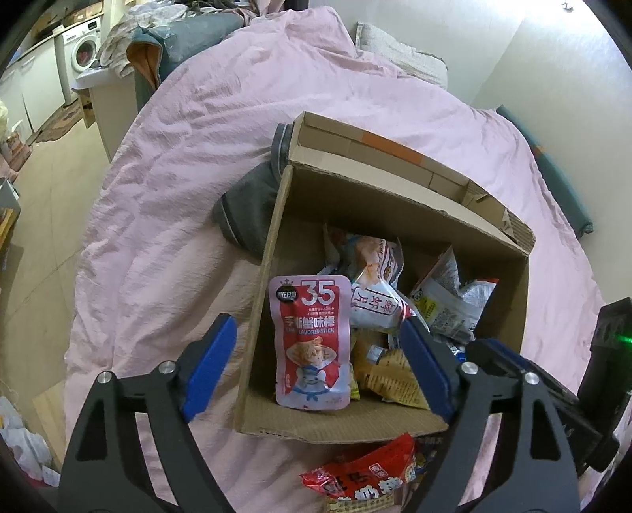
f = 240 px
How far from the camera would you say pixel (317, 423) is? I need it in inches. -> 6.0 inches
how far away is pixel (157, 315) from the camera in this shot
I need it in inches. -> 7.8 inches
Is pixel (234, 81) more distant from the camera than 20 inches? Return a boolean. -> false
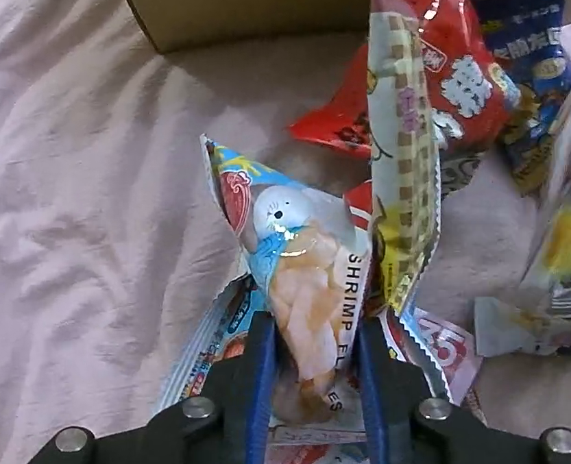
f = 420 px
How far from the camera would you say pixel (533, 313) is? I need it in inches. -> 7.5 inches
how far away is pixel (269, 164) from the camera in this shot
I need it in inches. -> 8.0 inches
Is pixel (253, 367) more distant from the camera than 1.9 inches? Return a boolean. -> true
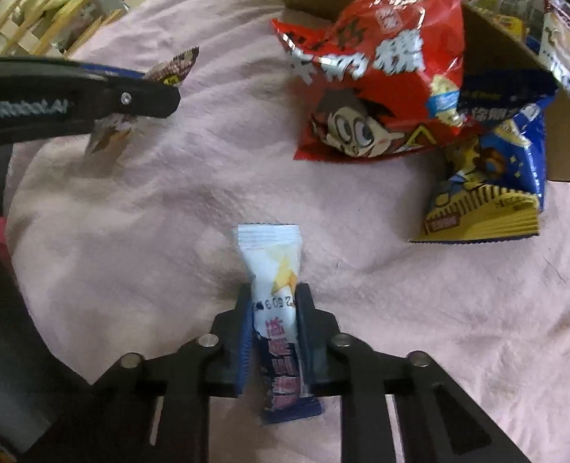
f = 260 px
How far from the camera would you say pixel (434, 230) is? I need it in inches. -> 4.2 inches
how far away is pixel (174, 272) from the camera in this shot
I need it in inches. -> 4.8 inches
Is pixel (90, 60) more distant from the camera than 4 inches? Return a boolean. -> true
